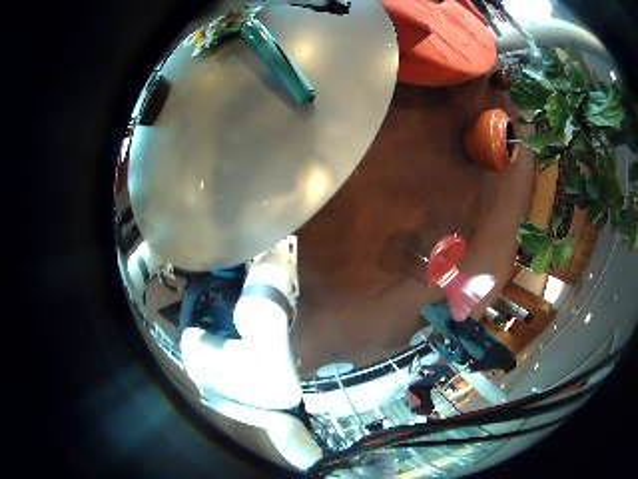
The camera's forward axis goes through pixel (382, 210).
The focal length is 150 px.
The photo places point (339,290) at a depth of 125 centimeters.
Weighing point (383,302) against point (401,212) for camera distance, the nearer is point (401,212).
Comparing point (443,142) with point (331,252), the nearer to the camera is point (331,252).
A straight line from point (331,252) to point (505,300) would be 770 centimeters long.
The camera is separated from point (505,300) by 470 centimeters.
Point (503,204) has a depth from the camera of 243 centimeters.
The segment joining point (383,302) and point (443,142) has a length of 185 centimeters.
